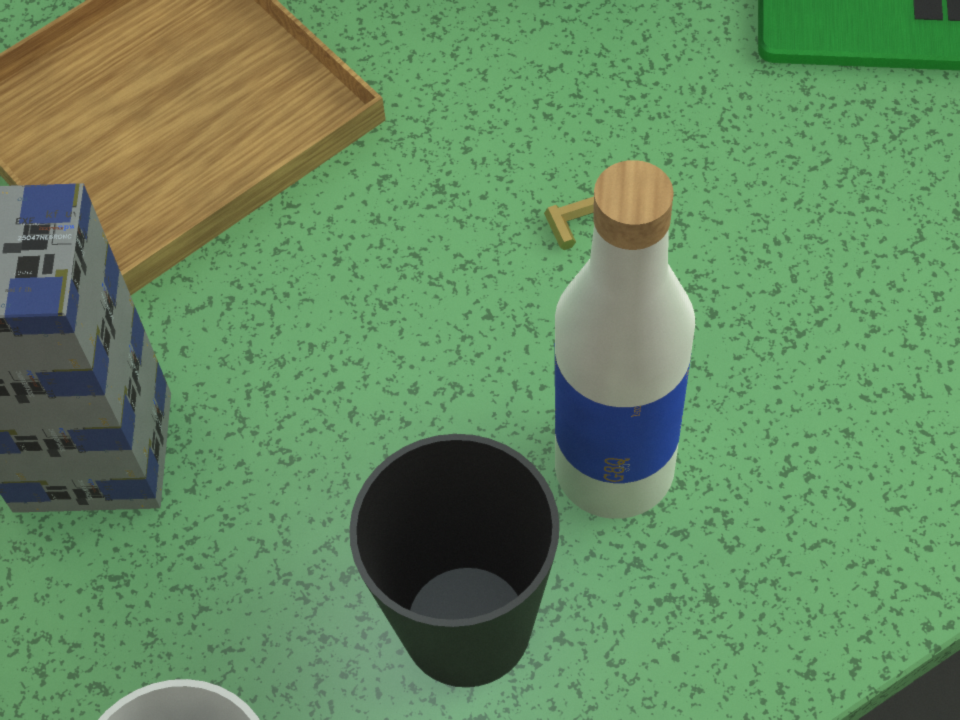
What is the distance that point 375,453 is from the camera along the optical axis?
2.728ft

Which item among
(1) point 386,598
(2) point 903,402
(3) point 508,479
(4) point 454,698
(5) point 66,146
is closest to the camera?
(1) point 386,598

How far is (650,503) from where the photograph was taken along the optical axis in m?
0.80

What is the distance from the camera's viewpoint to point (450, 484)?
734 mm

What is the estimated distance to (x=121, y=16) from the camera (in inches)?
38.65

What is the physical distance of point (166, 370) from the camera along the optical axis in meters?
0.86

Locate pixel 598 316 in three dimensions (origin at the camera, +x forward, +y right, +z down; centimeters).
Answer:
(67.2, 4.8, -1.8)

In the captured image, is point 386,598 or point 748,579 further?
point 748,579

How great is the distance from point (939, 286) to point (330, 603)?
0.36 metres

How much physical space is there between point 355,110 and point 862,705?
430 millimetres

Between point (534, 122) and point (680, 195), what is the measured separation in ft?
0.31

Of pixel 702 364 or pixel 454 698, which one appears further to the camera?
pixel 702 364

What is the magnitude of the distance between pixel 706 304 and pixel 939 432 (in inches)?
5.35

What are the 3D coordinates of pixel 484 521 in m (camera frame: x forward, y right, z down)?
(0.756, 0.002, 0.074)

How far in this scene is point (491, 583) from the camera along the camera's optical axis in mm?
789

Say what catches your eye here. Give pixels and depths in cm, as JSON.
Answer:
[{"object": "cup", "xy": [457, 553], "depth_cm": 78.2}]

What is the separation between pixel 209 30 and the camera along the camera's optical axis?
974mm

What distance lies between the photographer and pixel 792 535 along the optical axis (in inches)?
31.49
